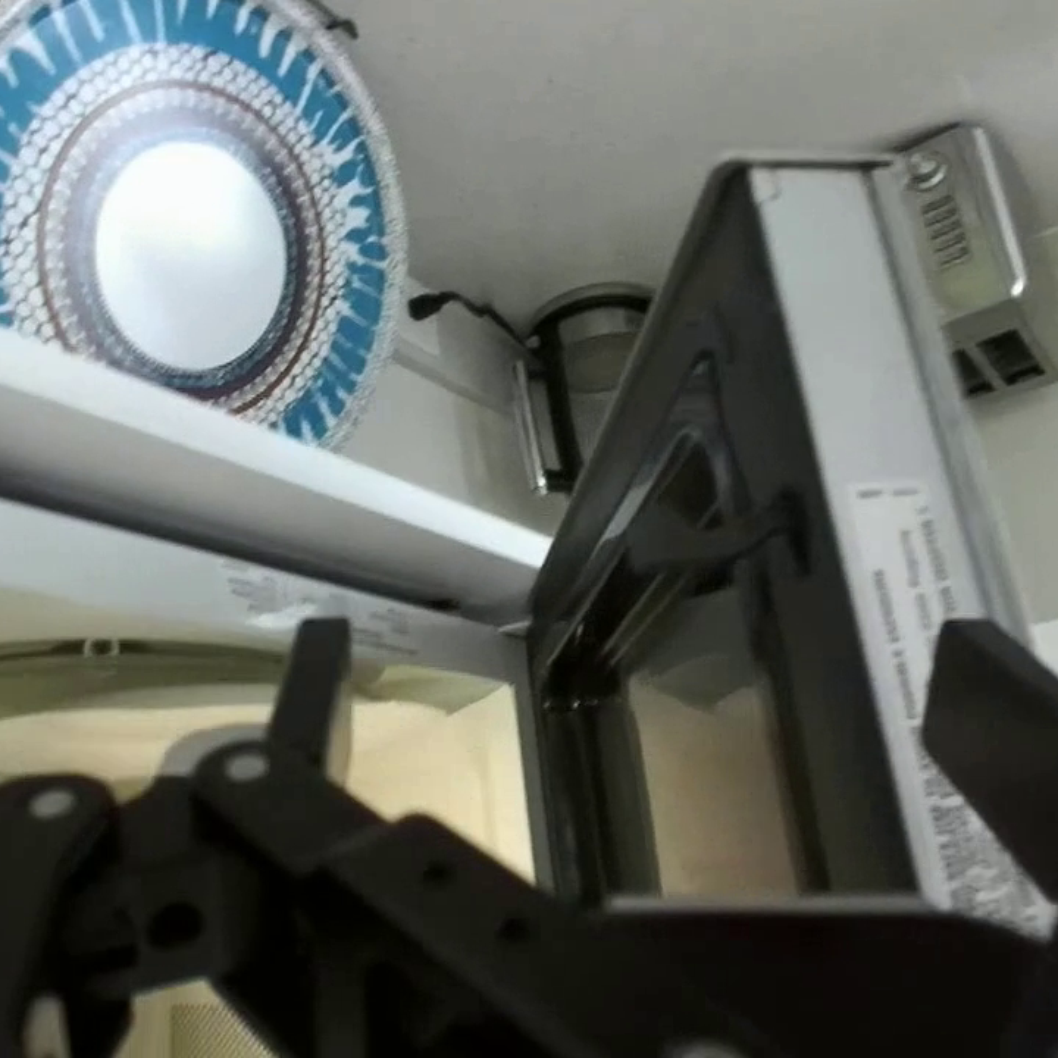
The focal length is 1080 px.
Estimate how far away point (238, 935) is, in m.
0.116
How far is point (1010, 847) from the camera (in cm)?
13.6
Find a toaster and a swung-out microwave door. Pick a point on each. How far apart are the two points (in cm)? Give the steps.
Toaster: at (982, 265), depth: about 94.3 cm
Swung-out microwave door: at (776, 588), depth: about 22.1 cm
Gap across the image: about 47.8 cm
Depth gap = 94.3 - 22.1 = 72.2 cm
Distance = sqrt(gap across the image^2 + depth gap^2) = sqrt(47.8^2 + 72.2^2) = 86.6 cm
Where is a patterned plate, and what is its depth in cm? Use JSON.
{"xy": [166, 221], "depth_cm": 80.8}
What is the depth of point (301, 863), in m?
0.095
